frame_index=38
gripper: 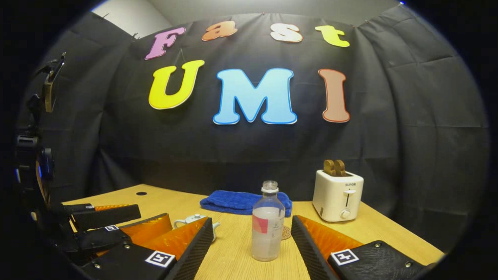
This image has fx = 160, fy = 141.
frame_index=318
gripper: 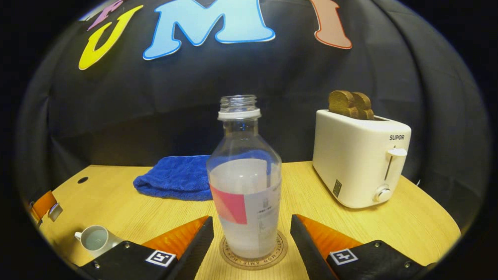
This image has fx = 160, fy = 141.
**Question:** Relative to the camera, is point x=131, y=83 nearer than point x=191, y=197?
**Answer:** Nope

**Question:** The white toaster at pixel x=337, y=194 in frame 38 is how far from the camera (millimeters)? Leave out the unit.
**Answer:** 347

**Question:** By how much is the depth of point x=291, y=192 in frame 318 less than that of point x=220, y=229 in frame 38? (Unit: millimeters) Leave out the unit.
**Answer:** 71

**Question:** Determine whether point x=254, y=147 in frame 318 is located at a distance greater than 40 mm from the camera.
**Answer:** Yep

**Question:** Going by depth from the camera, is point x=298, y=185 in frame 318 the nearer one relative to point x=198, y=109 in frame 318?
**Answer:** Yep

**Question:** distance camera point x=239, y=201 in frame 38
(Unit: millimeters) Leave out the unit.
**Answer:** 492

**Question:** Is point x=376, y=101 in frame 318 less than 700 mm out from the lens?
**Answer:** Yep

